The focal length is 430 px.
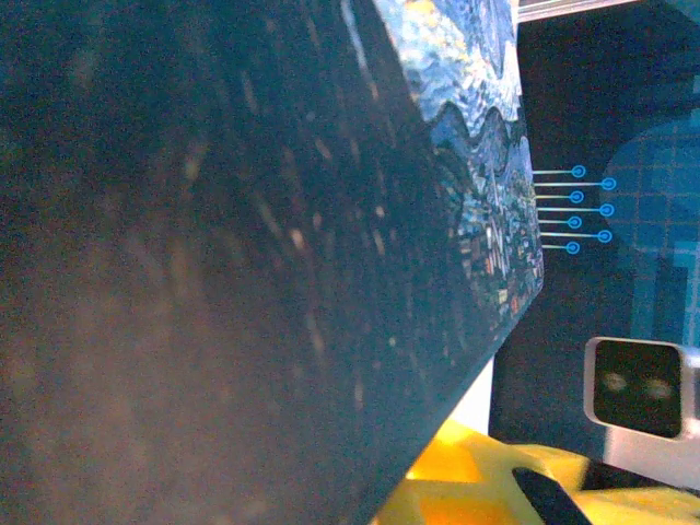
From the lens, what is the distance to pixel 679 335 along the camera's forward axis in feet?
1.81

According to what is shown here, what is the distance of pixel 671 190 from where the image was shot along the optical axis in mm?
561

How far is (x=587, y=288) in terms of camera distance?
60.7 centimetres

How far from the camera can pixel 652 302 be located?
0.57 meters

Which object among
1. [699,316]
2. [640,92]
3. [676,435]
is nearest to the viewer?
[676,435]

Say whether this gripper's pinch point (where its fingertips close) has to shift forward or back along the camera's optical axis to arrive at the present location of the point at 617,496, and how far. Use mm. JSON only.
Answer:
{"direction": "forward", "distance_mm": 37}

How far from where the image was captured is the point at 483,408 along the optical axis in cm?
57.4

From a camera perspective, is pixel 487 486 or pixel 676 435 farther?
pixel 676 435

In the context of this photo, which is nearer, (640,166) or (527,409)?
(640,166)

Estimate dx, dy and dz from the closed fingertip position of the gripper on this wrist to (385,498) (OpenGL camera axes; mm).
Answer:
(3, 4, 38)

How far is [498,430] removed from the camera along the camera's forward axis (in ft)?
2.17

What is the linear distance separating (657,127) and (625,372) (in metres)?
0.51

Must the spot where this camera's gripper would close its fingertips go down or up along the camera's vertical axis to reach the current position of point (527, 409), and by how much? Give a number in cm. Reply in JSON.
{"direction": "down", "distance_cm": 19.0}

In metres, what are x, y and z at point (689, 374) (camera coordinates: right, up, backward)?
(0.152, -0.051, -0.189)

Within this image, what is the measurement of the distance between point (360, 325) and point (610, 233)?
2.134 ft

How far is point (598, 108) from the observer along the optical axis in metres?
0.60

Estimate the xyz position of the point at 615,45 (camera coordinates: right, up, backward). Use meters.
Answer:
(0.376, 0.306, -0.596)

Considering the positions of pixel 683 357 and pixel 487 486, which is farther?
pixel 683 357

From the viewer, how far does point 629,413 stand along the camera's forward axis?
0.20 metres

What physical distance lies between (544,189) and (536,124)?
0.10m

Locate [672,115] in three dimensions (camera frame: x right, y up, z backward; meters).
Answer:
(0.430, 0.196, -0.562)

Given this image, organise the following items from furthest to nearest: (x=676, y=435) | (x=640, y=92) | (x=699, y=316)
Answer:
(x=640, y=92)
(x=699, y=316)
(x=676, y=435)

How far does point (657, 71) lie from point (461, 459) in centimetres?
70.5

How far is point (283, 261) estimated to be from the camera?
5.0 centimetres

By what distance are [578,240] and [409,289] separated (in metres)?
0.64

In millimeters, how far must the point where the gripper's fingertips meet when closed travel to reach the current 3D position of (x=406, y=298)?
40

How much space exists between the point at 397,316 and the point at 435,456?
0.083ft
